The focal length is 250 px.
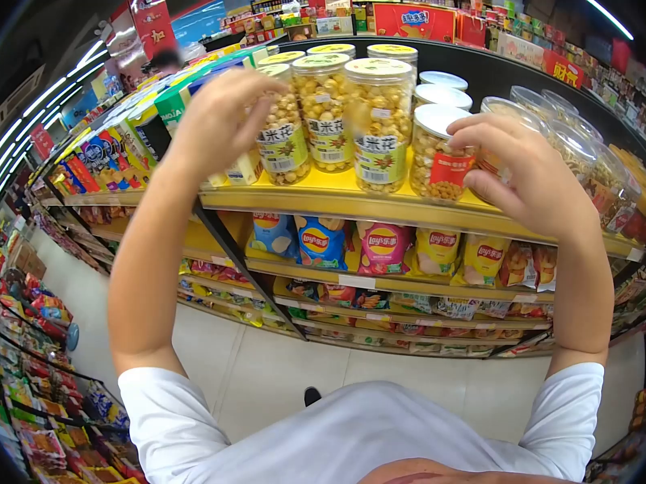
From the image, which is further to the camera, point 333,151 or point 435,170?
point 333,151

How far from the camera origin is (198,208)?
495 mm

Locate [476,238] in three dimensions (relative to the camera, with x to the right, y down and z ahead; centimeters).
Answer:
(35.1, -0.8, 48.9)

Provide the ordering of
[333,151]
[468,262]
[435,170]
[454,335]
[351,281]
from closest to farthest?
[435,170] → [333,151] → [468,262] → [351,281] → [454,335]

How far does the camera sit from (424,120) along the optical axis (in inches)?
11.19

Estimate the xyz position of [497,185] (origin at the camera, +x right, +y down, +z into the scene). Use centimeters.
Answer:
(15.4, -5.0, 17.6)

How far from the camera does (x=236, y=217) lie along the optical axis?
735 millimetres

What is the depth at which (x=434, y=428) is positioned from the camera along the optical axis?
235 mm

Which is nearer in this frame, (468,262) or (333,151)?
(333,151)

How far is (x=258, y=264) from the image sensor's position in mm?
707

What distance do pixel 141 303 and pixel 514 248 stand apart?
2.550 ft

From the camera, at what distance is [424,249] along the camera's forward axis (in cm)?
54.4

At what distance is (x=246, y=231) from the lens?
806 mm

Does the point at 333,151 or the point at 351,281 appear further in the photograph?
the point at 351,281

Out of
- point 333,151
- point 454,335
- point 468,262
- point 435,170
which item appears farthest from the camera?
point 454,335

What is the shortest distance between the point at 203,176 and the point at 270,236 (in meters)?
0.422

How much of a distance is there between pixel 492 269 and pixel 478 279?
0.044 m

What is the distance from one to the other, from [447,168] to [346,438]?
1.238 ft

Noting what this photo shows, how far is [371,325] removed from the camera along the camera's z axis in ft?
3.514

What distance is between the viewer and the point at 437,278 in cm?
57.8

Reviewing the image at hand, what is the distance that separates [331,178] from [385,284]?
1.079 feet

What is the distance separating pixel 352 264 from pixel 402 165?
1.186 ft

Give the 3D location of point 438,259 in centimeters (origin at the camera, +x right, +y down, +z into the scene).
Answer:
(27.2, 4.2, 53.9)
